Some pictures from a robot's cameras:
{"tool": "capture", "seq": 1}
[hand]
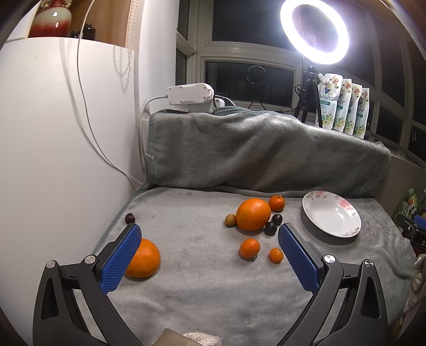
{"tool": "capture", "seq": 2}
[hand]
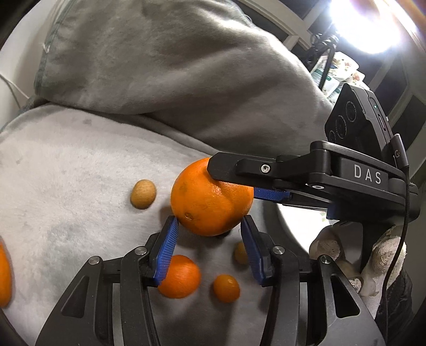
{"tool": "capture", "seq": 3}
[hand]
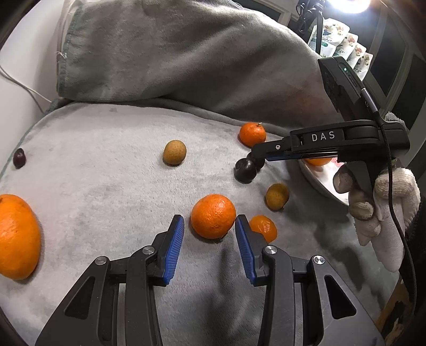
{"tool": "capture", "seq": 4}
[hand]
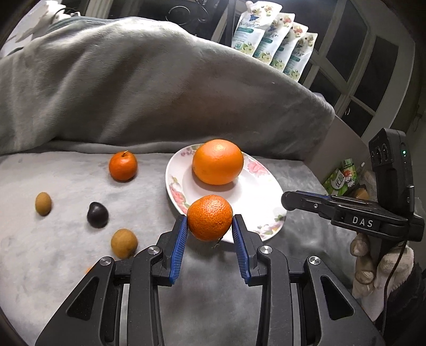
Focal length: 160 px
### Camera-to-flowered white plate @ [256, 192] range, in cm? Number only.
26

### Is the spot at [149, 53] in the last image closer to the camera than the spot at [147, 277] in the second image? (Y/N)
N

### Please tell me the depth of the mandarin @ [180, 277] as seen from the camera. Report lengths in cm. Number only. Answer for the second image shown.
10

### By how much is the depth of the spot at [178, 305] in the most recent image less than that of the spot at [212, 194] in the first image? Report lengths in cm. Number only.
30

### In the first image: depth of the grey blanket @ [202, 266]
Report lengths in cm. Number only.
24

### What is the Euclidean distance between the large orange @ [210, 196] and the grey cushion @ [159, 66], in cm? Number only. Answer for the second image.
16

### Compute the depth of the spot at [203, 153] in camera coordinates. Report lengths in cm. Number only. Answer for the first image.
40

